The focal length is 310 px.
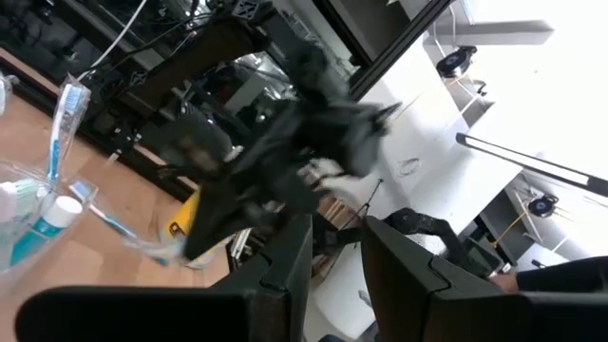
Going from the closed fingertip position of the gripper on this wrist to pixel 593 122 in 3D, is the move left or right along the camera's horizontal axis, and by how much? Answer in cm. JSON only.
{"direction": "right", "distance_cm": 236.1}

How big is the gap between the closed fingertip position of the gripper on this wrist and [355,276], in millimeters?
3689

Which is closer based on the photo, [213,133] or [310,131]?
[213,133]

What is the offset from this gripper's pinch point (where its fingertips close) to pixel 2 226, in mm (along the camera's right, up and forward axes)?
(-170, -9, 51)

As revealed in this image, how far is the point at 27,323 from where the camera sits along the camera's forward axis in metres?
0.036

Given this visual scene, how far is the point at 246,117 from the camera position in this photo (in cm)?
359.3

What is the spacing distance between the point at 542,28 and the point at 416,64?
1.182 m

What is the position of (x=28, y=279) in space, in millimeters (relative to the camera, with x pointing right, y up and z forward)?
(-277, -105, 303)

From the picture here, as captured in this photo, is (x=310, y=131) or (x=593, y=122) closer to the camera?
(x=310, y=131)

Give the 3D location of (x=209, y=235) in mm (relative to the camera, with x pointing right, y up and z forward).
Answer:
(-92, -58, 291)

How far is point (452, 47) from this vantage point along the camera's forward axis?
10.830 feet

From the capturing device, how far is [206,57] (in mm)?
568

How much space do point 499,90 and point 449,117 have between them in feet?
1.782

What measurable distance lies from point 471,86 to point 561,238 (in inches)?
91.69

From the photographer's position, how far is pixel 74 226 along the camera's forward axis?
1.329 feet

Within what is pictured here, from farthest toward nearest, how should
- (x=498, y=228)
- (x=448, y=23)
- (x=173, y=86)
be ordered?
(x=498, y=228)
(x=448, y=23)
(x=173, y=86)

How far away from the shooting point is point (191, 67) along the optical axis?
0.586m

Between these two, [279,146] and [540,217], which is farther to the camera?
[540,217]

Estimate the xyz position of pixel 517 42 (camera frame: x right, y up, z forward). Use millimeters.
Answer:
(1793, 1123, 2592)

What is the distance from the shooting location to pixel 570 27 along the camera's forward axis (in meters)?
2.228

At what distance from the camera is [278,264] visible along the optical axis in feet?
0.224

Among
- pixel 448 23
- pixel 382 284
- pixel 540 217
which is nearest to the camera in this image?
pixel 382 284

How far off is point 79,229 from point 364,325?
3.644 meters

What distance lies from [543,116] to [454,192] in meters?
1.156

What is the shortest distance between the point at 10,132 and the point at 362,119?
53.0cm

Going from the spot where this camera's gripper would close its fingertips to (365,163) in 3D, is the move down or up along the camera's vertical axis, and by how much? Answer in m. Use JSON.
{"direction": "up", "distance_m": 0.029}

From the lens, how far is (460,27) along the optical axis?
3.164 meters
